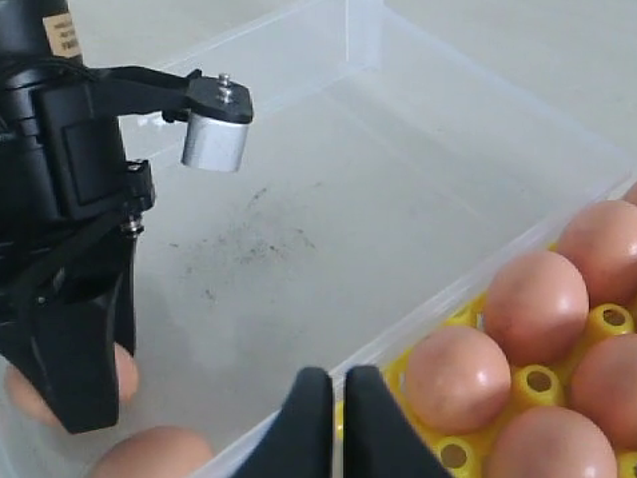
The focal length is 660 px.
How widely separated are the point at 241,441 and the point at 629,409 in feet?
0.50

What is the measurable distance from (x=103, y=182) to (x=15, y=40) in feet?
0.18

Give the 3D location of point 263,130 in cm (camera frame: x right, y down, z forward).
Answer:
(-4.0, -7.9, 48.2)

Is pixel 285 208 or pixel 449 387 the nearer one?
pixel 449 387

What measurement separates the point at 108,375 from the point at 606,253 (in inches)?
8.57

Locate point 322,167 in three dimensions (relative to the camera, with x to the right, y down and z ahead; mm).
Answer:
(3, -49, 449)

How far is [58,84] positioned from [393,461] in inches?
7.77

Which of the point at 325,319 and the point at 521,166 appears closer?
the point at 325,319

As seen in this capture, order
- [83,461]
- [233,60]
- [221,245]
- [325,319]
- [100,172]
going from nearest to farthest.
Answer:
[100,172]
[83,461]
[325,319]
[221,245]
[233,60]

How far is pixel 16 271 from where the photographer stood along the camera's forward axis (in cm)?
23.3

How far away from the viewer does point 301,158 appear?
0.46 meters

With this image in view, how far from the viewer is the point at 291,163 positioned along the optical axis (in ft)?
1.49

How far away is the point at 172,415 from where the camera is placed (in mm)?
329

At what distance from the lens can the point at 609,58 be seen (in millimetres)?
521

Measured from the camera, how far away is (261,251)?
400 millimetres

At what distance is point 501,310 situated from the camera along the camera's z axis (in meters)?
0.28

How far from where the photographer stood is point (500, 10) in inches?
22.96

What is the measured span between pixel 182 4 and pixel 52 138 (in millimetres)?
432

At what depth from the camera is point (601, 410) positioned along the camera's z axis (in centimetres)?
24.8

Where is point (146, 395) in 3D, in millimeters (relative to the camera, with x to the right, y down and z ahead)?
(-87, 79, 338)

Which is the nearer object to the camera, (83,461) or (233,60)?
(83,461)

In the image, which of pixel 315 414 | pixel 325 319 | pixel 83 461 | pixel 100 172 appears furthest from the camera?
pixel 325 319

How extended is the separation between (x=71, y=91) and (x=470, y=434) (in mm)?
200
